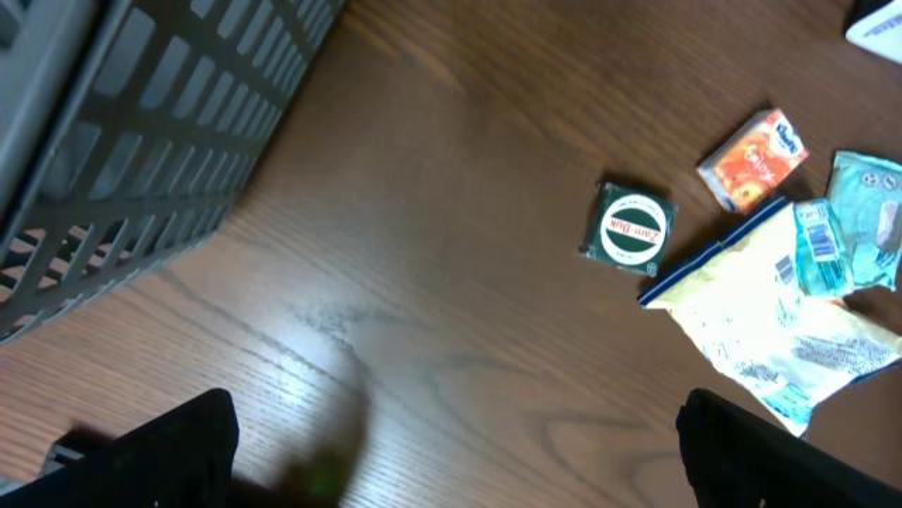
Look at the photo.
Question: How far should I advance the hand so its fingertips are level with the grey basket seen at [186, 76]? I need it in centimeters.
Answer: 11.0 cm along the approach axis.

Question: how much left or right till im lined up with the grey basket
I need it in centimeters.
Answer: That's 9.9 cm to the left.

Question: vertical distance from gripper axis to the grey basket (gripper frame)? I need it in centimeters.
Answer: Go 5.7 cm up.

